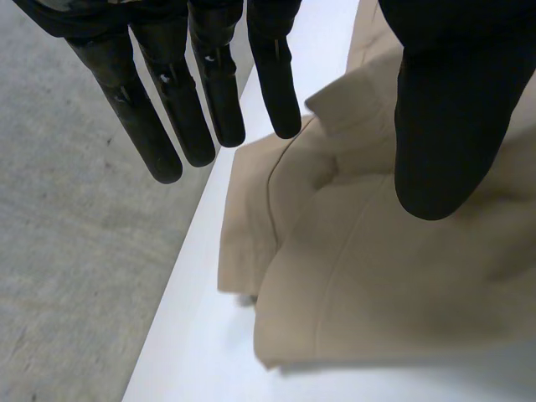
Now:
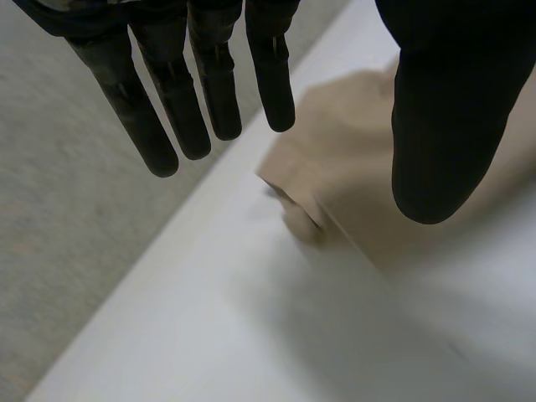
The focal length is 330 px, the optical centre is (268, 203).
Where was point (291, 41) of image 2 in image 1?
hidden
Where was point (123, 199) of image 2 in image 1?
[69, 367]
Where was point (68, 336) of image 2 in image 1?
out of view
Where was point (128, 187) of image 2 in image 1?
[71, 347]
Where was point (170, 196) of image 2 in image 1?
[131, 335]
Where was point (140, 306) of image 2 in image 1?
out of view
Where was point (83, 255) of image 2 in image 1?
out of view
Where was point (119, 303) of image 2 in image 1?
out of view
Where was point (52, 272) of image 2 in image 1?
out of view
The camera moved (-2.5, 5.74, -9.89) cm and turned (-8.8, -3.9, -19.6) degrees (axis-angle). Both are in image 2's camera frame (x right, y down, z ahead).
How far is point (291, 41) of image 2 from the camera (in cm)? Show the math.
In image 1: hidden, so can't triangulate
Depth by eye ≈ 69.6 cm
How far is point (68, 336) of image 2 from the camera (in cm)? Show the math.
In image 1: out of view, so can't triangulate
Depth by eye ≈ 52.7 cm
